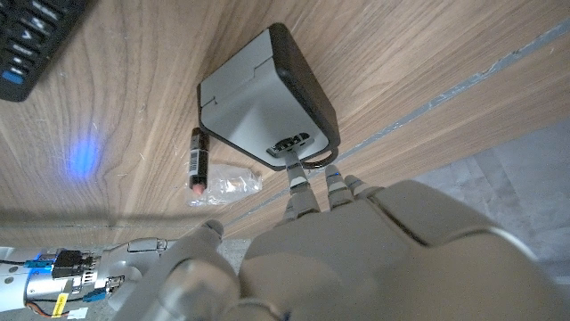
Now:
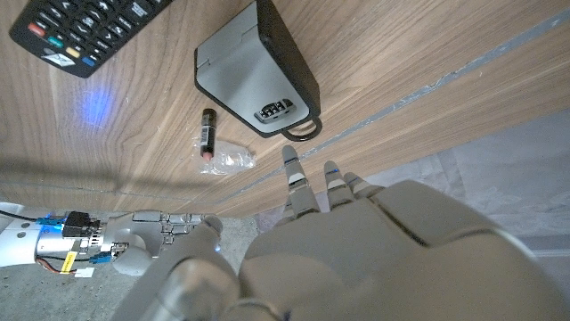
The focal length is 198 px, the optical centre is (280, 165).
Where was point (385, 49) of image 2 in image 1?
[428, 26]
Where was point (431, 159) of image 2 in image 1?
[467, 162]
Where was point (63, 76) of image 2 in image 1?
[3, 102]
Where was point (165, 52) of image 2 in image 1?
[128, 57]
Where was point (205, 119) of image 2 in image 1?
[194, 142]
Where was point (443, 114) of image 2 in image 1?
[490, 108]
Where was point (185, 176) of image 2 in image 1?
[184, 204]
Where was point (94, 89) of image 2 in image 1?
[49, 116]
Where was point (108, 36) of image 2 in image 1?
[26, 34]
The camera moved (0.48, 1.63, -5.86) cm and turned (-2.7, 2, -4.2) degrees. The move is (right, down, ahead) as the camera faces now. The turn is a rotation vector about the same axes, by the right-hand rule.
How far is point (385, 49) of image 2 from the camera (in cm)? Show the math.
Match in image 1: (428, 26)
Lens distortion: small, but non-square pixels can throw off triangulation
Depth by eye ≈ 20.9 cm
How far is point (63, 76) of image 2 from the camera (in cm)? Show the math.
Match in image 1: (3, 102)
Lens distortion: small, but non-square pixels can throw off triangulation
Depth by eye ≈ 20.6 cm
